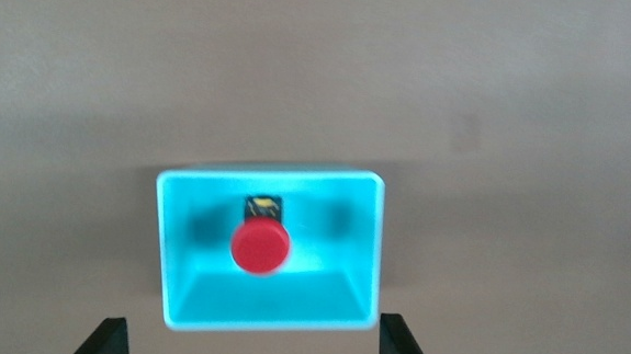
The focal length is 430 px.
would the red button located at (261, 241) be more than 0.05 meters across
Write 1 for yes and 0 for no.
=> 0
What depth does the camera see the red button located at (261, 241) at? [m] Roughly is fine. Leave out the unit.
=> 0.27
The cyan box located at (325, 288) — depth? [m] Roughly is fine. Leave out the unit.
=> 0.34
